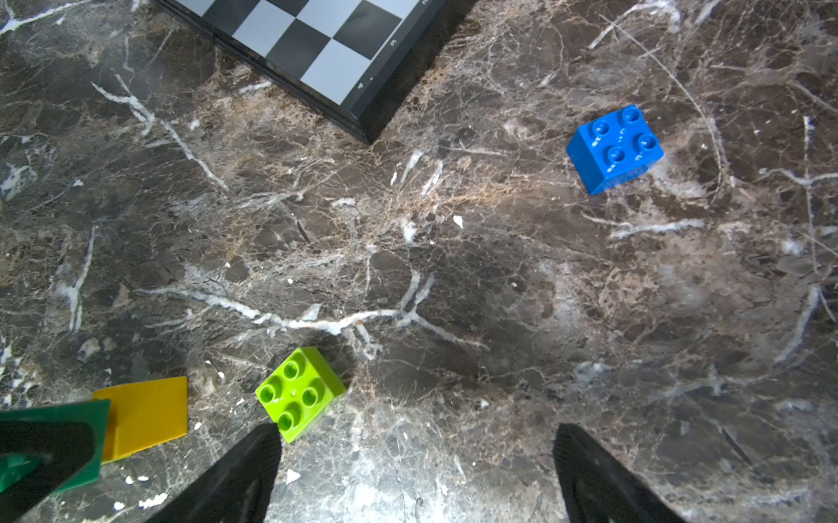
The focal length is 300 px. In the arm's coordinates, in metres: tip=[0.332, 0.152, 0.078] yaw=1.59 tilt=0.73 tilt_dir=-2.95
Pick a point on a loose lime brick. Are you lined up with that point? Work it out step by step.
Loose lime brick: at (299, 391)
Going straight down, the gripper lands at: (436, 401)
Gap right in the picture ≈ -0.068 m
Gap up in the picture ≈ 0.005 m
Picture right, in the arm's axes = (cos(yaw), sin(yaw)) = (cos(1.59), sin(1.59)) = (-0.019, 1.000)
Picture up, in the arm's axes = (-sin(yaw), cos(yaw)) = (-1.000, -0.019)
Move = gap right × picture right + gap up × picture up = -0.068 × (-0.019, 1.000) + 0.005 × (-1.000, -0.019) = (-0.004, -0.068) m
Target = tip + move = (0.332, 0.152) + (-0.004, -0.068) = (0.328, 0.084) m
Length of the move = √((-0.004)² + (-0.068)²) = 0.068 m
Lined up (within 0.02 m)? 0.068 ≥ 0.02, so no
